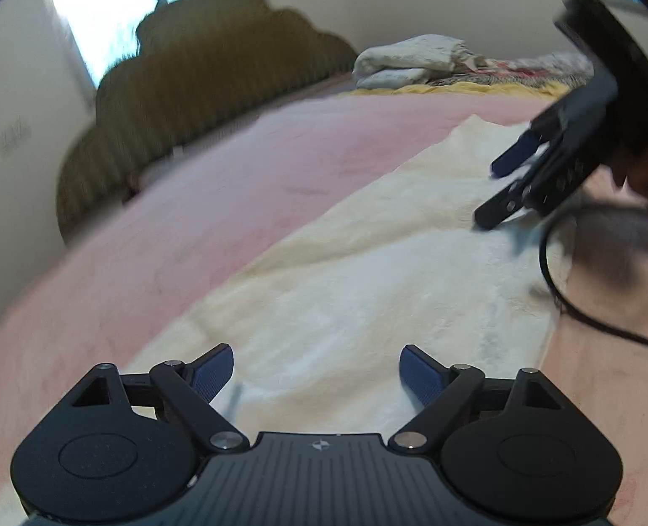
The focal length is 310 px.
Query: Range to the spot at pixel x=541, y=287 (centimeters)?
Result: 14.5 cm
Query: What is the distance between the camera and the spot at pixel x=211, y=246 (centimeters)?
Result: 29.6 cm
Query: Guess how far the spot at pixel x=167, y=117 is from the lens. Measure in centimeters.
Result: 118.1 cm
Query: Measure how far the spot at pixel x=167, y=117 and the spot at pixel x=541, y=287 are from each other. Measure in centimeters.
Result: 148.6 cm
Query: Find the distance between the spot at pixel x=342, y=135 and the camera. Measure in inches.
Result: 17.8 in
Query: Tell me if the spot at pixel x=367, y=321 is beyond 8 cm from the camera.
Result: yes
